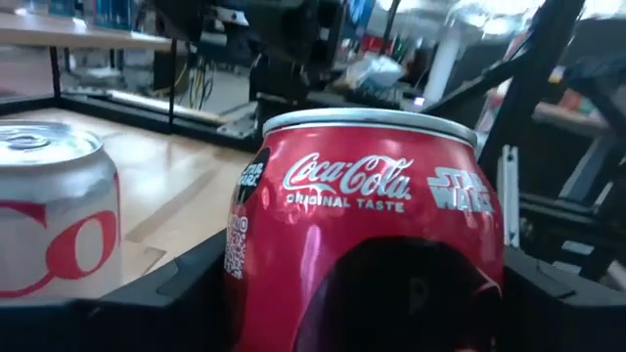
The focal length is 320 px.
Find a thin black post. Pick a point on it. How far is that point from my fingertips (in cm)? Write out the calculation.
Where the fingertips would meet: at (345, 234), depth ≈ 11.0 cm
Thin black post: at (544, 42), depth ≈ 40.5 cm
Forward = object depth − fingertip depth = 40.5 − 11.0 = 29.5 cm
Right of the fingertips ≈ 28.5 cm
Down from the fingertips ≈ -19.6 cm
Total distance = √(forward² + right² + down²) = √(29.5² + 28.5² + (-19.6)²) = 45.5 cm
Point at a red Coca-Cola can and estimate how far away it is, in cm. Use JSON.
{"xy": [364, 262], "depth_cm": 5.8}
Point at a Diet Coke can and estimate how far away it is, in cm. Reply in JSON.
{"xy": [60, 185], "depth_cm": 12.3}
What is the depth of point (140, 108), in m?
0.562
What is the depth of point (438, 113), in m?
0.453
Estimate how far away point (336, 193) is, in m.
0.061
